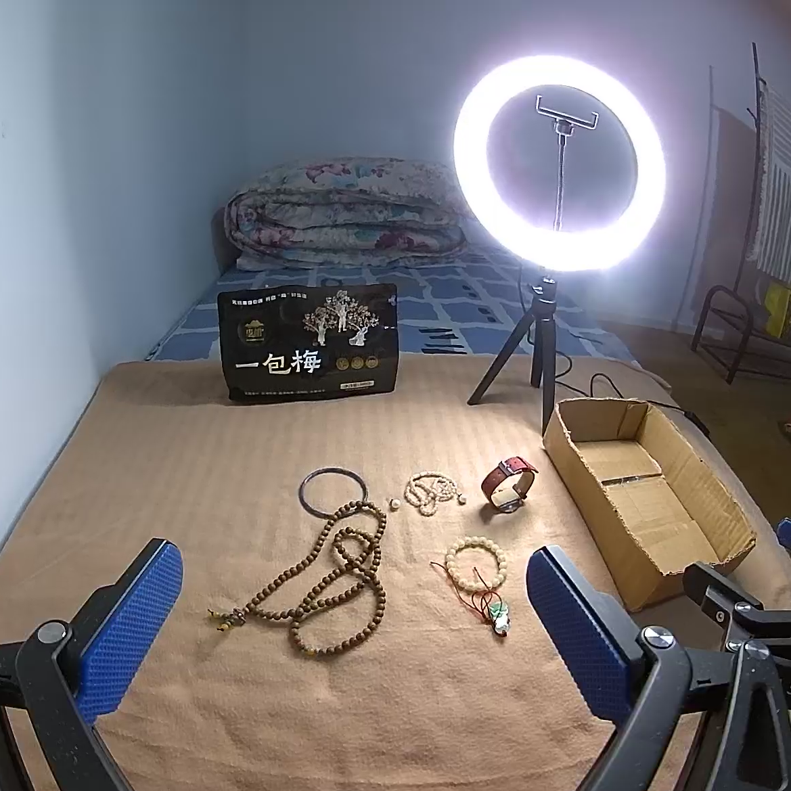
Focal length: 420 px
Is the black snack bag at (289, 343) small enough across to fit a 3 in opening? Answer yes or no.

No.

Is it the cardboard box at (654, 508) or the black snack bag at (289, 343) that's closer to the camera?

The cardboard box.

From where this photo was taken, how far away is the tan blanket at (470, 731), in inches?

9.1 in.

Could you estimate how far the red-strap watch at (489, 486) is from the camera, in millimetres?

390 mm.

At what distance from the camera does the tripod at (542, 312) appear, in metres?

0.469 m.

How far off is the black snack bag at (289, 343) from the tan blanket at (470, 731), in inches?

18.7 in.

